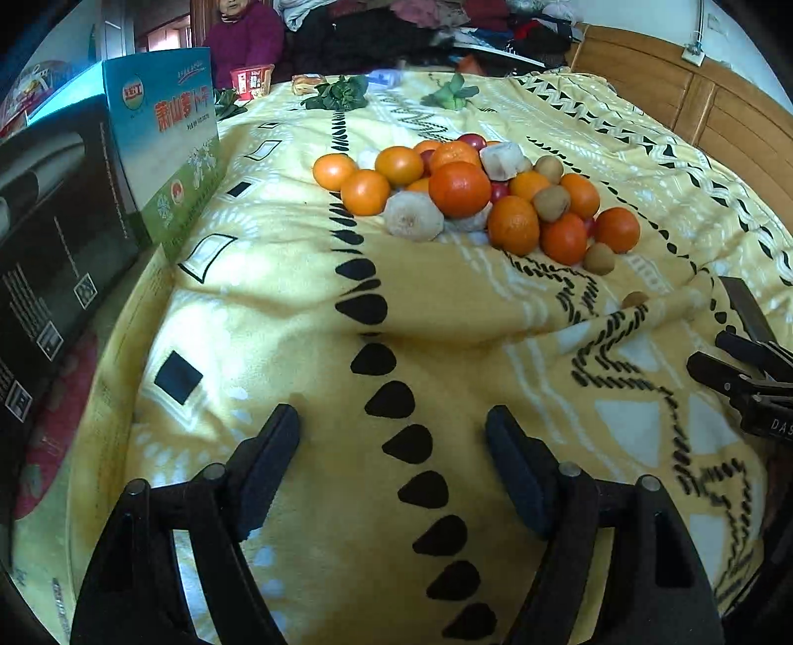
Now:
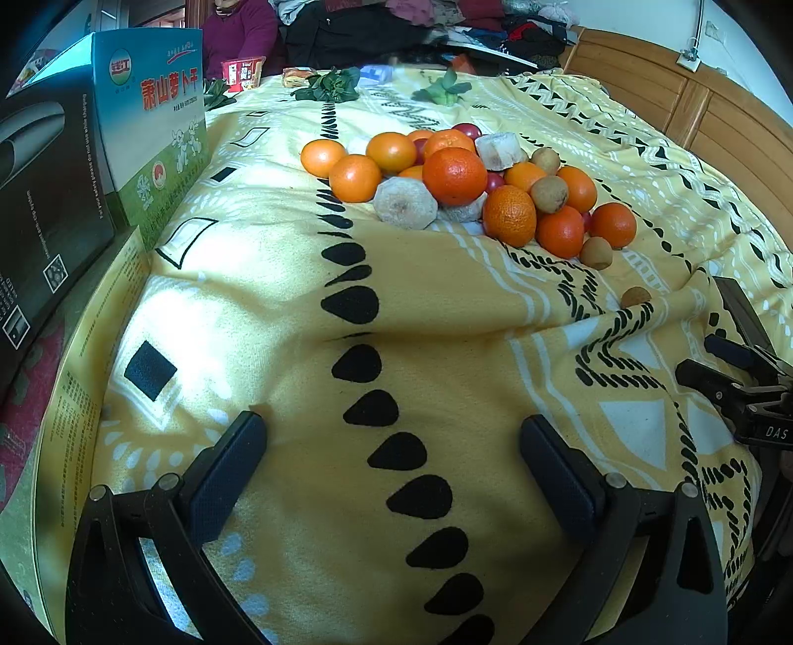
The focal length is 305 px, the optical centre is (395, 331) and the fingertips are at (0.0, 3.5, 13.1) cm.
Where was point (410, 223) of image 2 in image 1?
[418, 236]
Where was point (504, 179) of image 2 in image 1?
[508, 189]
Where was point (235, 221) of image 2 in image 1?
[254, 238]
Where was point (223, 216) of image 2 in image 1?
[241, 233]
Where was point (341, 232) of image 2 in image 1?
[353, 249]
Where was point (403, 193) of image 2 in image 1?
[411, 207]
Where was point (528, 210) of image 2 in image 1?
[530, 220]
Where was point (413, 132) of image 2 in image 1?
[420, 143]
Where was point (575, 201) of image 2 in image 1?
[578, 208]
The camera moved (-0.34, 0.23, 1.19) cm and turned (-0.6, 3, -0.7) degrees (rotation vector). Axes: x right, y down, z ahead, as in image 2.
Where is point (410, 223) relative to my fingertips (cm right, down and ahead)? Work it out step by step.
Match in image 1: (418, 236)
Lens distortion: small
Corrected for the turn = (418, 236) rotated by (0.6, -3, 0.7) degrees = (403, 233)
Disparity in y = 233 - 223 = 10 px
Pixels from centre = 233 - 331 = -98 px
Depth = (focal length * move down - pixels from centre * move ahead) / disparity = (305 * 0.23 - (-98) * 1.19) / 10 = (70.15 - (-116.62)) / 10 = 186.77 / 10 = 18.7 cm
Right of the camera: about 1.0 cm
Down from the camera: about -6.9 cm
From the fingertips = (right, down, depth) - fingertips = (1.0, -6.9, 18.7) - (0.0, 3.5, 13.1) = (1.0, -10.4, 5.6) cm
Between the fingers? no
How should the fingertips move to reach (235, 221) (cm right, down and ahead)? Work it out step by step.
Match in image 1: (254, 238)
Lens distortion: too large to triangulate
Depth: about 13.8 cm
Right of the camera: about -8.5 cm
Down from the camera: about -5.9 cm
From the fingertips = (right, down, depth) - fingertips = (-8.5, -5.9, 13.8) - (0.0, 3.5, 13.1) = (-8.5, -9.4, 0.7) cm
Between the fingers? no
